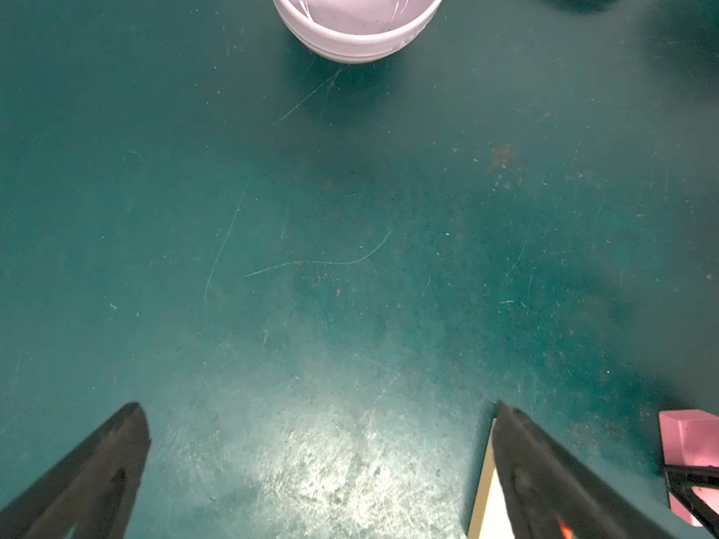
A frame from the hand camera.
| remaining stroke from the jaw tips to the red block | 0.08m |
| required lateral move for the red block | Right |
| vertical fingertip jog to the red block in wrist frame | 0.13m down |
